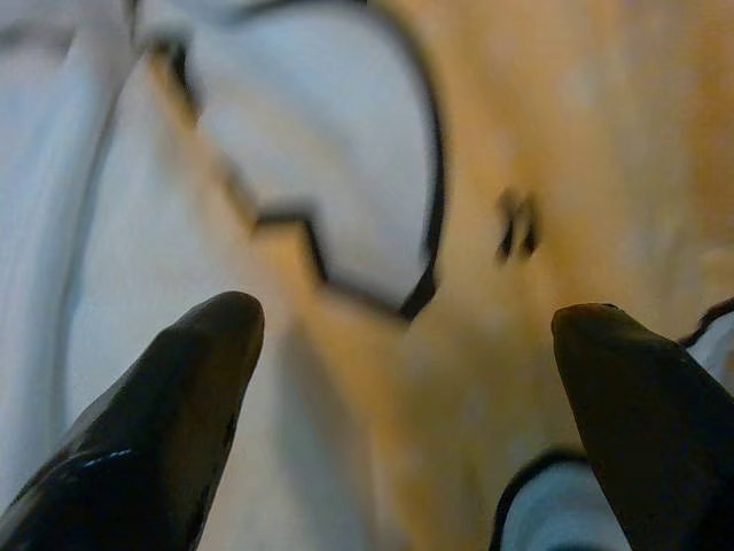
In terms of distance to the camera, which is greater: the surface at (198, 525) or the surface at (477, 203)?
The surface at (477, 203)

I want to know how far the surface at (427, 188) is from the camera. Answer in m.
0.138 m

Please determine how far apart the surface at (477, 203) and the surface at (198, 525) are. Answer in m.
0.108 m

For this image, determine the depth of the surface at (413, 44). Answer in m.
0.139 m

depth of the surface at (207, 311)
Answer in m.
0.092 m

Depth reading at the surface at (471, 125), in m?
0.139 m

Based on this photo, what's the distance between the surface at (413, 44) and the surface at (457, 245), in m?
0.062 m

